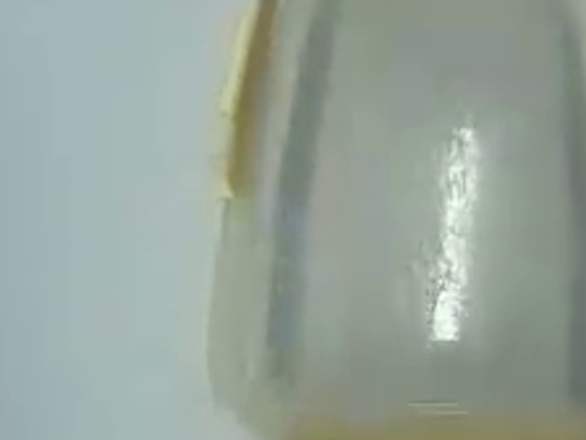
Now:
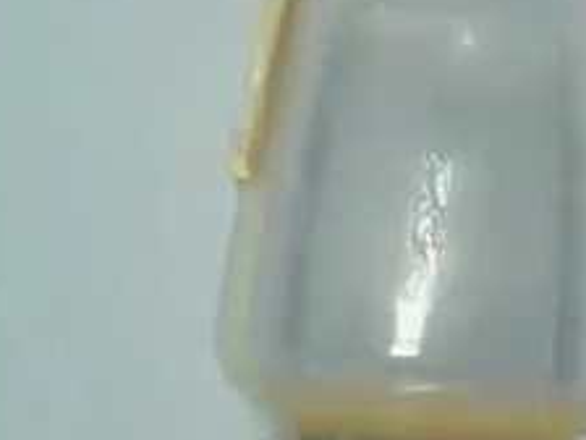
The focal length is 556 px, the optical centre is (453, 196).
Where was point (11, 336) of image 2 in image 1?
out of view
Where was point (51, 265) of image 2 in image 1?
out of view
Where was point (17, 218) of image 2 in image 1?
out of view
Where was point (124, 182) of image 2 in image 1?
out of view
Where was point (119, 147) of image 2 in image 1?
out of view
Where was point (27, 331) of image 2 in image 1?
out of view
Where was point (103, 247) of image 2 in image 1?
out of view
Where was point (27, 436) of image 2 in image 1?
out of view
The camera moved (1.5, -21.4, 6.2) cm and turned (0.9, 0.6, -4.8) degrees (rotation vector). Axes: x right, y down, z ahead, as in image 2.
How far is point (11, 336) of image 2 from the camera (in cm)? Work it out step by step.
Same point in image 1: out of view, so can't triangulate
Depth ≈ 17.7 cm
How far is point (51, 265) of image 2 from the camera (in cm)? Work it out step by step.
Same point in image 1: out of view, so can't triangulate
Depth ≈ 19.0 cm
